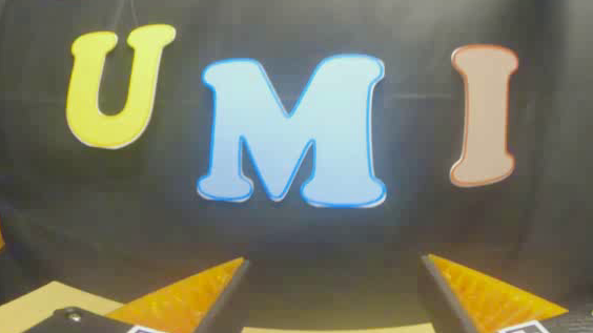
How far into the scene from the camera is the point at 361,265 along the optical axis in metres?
0.642

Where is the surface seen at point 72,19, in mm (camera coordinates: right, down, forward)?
(-586, -377, 637)

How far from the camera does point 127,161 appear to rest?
67.2 centimetres

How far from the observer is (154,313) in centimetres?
9.9

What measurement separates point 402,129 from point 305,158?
192 millimetres

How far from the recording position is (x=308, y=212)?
63.5 cm

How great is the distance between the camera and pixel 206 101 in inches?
25.69

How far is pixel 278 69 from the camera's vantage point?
0.630 metres

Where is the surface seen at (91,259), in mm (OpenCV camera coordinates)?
(-501, 283, 694)

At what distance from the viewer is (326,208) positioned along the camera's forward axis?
631 millimetres

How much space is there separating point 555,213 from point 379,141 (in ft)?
1.475

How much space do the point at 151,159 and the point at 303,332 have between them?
1.678ft

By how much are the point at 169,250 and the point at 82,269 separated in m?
0.282

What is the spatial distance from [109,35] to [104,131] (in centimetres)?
25.8

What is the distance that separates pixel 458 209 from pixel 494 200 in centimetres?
8.4

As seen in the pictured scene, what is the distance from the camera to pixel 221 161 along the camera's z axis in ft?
2.105

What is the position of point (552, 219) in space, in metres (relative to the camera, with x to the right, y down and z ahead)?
(0.547, 0.162, 0.581)

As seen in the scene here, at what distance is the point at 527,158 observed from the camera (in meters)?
0.593

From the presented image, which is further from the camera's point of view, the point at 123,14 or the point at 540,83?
the point at 123,14
